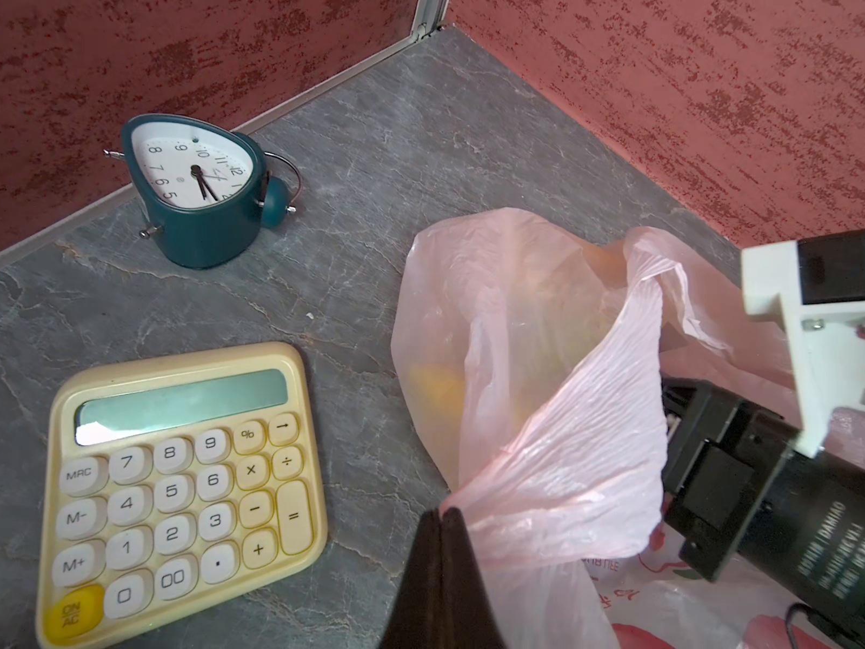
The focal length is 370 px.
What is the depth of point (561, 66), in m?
0.539
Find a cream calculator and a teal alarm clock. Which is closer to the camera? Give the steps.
Cream calculator: at (178, 488), depth ≈ 19.1 cm
Teal alarm clock: at (194, 185), depth ≈ 24.6 cm
Comparison: 19.1 < 24.6
Closer: cream calculator
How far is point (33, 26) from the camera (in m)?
0.219
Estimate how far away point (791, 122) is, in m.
0.451
